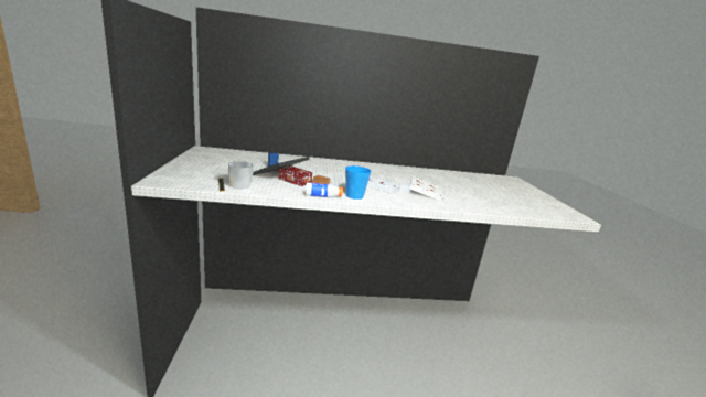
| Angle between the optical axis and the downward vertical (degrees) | 70 |
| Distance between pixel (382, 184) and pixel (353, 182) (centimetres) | 17 |
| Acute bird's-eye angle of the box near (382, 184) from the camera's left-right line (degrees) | 30 |
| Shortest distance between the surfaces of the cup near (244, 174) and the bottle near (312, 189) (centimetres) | 18 |
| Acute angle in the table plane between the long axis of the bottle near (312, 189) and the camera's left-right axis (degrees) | 6 |
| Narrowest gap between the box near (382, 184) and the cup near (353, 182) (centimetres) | 9 |
